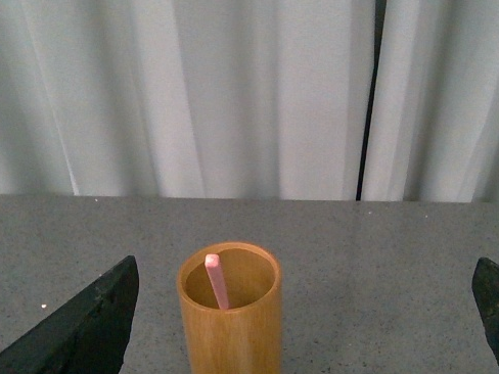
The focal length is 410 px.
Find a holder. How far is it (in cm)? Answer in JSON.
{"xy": [231, 332], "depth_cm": 29.2}
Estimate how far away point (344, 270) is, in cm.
50.4
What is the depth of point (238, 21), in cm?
52.8
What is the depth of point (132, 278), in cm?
9.7
